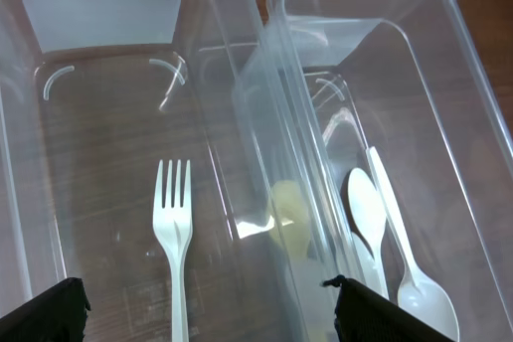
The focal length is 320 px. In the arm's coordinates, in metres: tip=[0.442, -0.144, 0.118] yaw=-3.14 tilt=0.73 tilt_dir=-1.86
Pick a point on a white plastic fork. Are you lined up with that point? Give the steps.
White plastic fork: pixel (171, 214)
Going straight down, the gripper lands at: (163, 273)
Offset right in the image: about 0.003 m
Offset up in the image: about 0.040 m
Image right, in the arm's axes = (cos(yaw), sin(yaw)) = (cos(-3.14), sin(-3.14)) = (-1.000, -0.002)
Image up, in the arm's axes = (-sin(yaw), cos(yaw)) = (0.002, -1.000)
Move = offset right * image right + offset up * image up = 0.003 * (-1.000, -0.002) + 0.040 * (0.002, -1.000) = (-0.003, -0.040) m
Goal = tip + move = (0.442, -0.144) + (-0.003, -0.040) = (0.439, -0.184) m
Distance to move = sqrt((-0.003)^2 + (-0.040)^2) = 0.040 m
Lined up (within 0.02 m)? 0.040 >= 0.02, so no
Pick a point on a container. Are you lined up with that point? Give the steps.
Container: pixel (388, 89)
Going straight down, the gripper lands at: (163, 273)
Offset right in the image: about 0.174 m
Offset up in the image: about 0.147 m
Image right, in the arm's axes = (cos(yaw), sin(yaw)) = (cos(-3.14), sin(-3.14)) = (-1.000, -0.002)
Image up, in the arm's axes = (-sin(yaw), cos(yaw)) = (0.002, -1.000)
Move = offset right * image right + offset up * image up = 0.174 * (-1.000, -0.002) + 0.147 * (0.002, -1.000) = (-0.174, -0.147) m
Goal = tip + move = (0.442, -0.144) + (-0.174, -0.147) = (0.268, -0.291) m
Distance to move = sqrt((-0.174)^2 + (-0.147)^2) = 0.228 m
Lined up (within 0.02 m)? 0.228 >= 0.02, so no
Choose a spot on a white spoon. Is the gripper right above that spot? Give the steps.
White spoon: pixel (424, 298)
Going straight down, the gripper lands at: (163, 273)
Offset right in the image: about 0.208 m
Offset up in the image: about -0.020 m
Image right, in the arm's axes = (cos(yaw), sin(yaw)) = (cos(-3.14), sin(-3.14)) = (-1.000, -0.002)
Image up, in the arm's axes = (-sin(yaw), cos(yaw)) = (0.002, -1.000)
Move = offset right * image right + offset up * image up = 0.208 * (-1.000, -0.002) + (-0.020) * (0.002, -1.000) = (-0.208, 0.020) m
Goal = tip + move = (0.442, -0.144) + (-0.208, 0.020) = (0.234, -0.124) m
Distance to move = sqrt((-0.208)^2 + 0.020^2) = 0.209 m
Lined up (within 0.02 m)? 0.209 >= 0.02, so no
